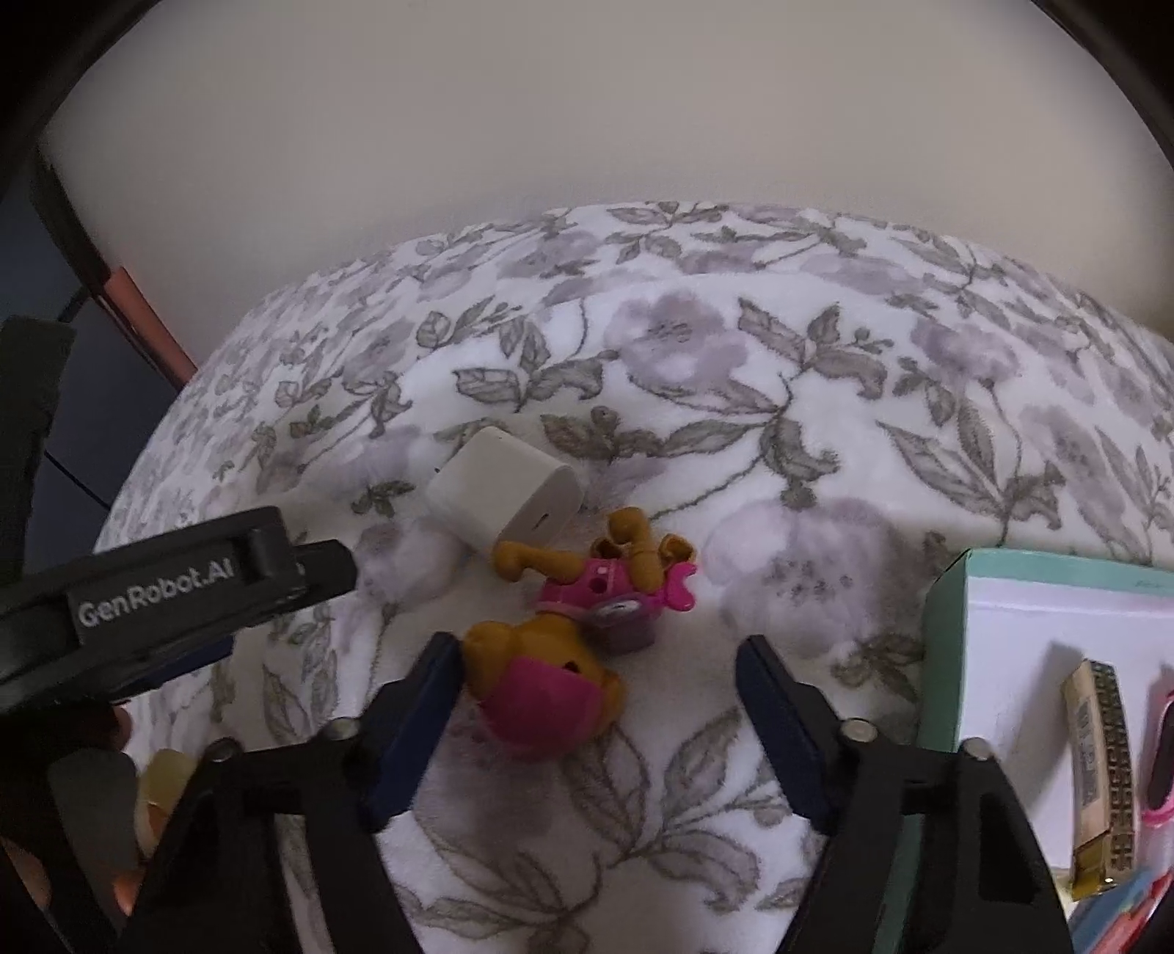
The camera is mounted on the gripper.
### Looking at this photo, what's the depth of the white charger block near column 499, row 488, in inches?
5.8 in

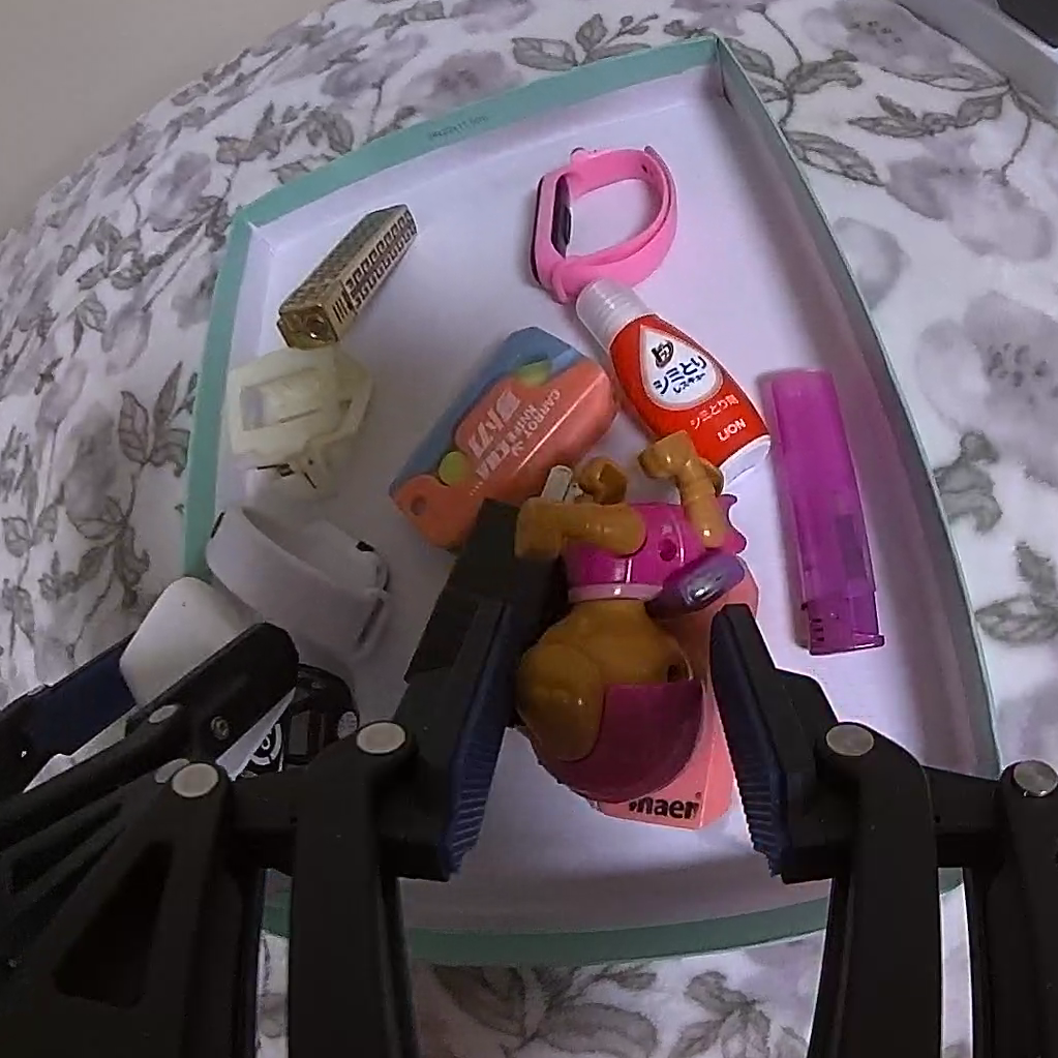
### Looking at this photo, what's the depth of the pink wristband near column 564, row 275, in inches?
7.9 in

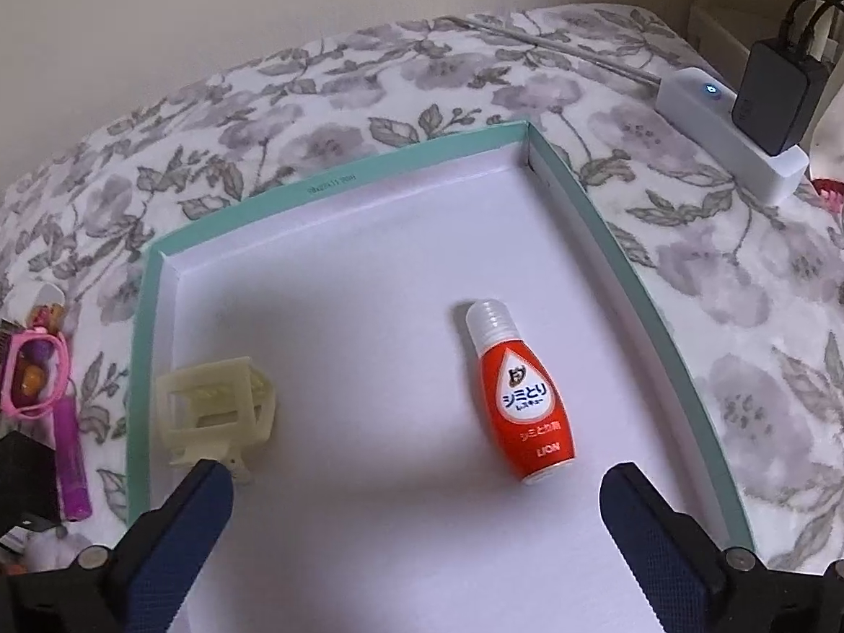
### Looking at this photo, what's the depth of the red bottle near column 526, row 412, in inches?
6.0 in

